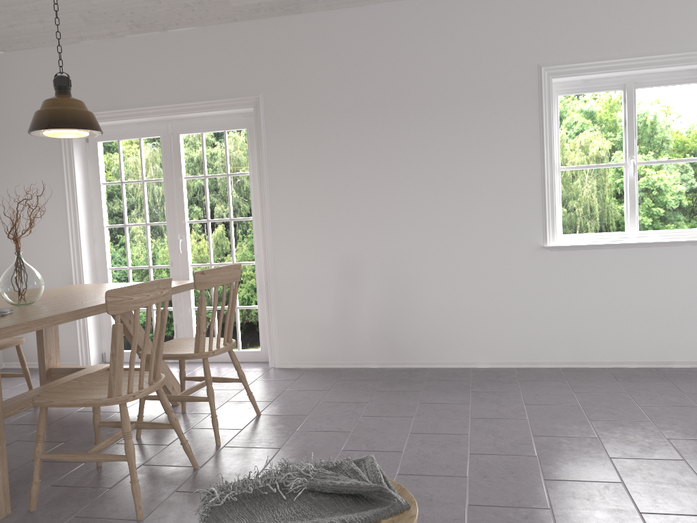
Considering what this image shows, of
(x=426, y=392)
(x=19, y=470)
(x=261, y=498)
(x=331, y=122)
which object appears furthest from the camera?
(x=331, y=122)

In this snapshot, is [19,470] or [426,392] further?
[426,392]

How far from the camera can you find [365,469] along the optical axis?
4.89 ft

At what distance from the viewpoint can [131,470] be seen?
92.8 inches

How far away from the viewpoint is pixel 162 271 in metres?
5.06

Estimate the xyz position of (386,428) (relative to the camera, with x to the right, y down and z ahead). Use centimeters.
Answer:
(20, 88, 320)

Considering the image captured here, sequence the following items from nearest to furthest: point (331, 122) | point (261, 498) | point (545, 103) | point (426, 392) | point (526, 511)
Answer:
point (261, 498)
point (526, 511)
point (426, 392)
point (545, 103)
point (331, 122)

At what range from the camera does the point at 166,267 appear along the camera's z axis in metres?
5.04

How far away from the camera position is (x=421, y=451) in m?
2.85

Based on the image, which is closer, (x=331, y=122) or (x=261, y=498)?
(x=261, y=498)

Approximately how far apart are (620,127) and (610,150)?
0.17m

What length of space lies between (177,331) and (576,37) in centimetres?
377

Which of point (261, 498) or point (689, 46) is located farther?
point (689, 46)

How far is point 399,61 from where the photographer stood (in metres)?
4.31

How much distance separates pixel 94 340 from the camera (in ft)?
16.8

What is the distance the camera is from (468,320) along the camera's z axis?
4.35 meters

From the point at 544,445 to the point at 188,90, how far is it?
3.57 metres

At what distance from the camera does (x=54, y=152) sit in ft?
16.2

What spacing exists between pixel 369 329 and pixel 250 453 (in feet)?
5.73

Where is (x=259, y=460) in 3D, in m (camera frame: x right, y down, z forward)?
(-0.42, 0.94, 2.85)

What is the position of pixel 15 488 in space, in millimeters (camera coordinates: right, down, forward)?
(-1475, 1005, 2672)

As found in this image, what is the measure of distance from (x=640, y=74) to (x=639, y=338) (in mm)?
1809

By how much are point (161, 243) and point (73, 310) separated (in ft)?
7.31
